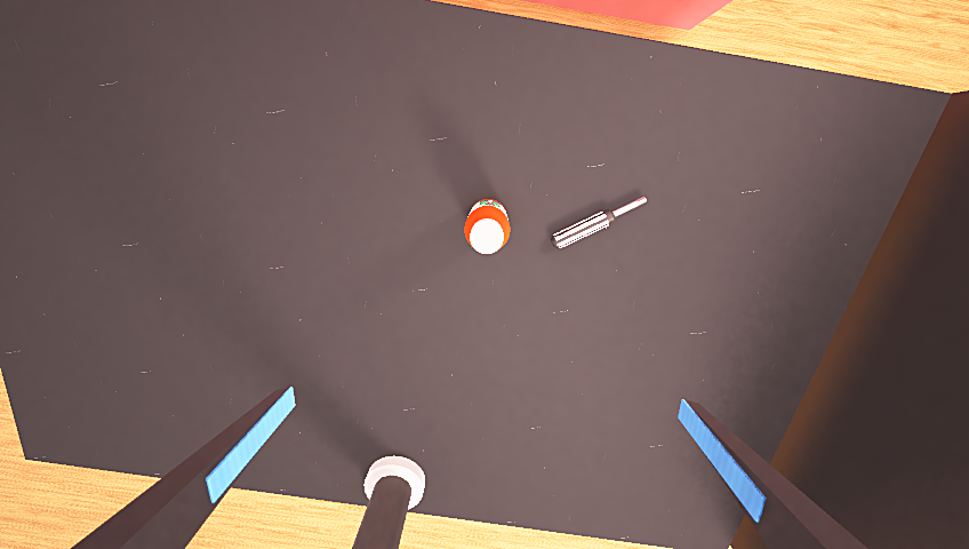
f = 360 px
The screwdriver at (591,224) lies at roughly 42.2 cm from the camera.
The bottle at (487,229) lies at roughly 31.7 cm from the camera.
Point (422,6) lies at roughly 37.6 cm from the camera.
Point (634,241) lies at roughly 44.4 cm from the camera.
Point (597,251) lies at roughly 44.8 cm from the camera.
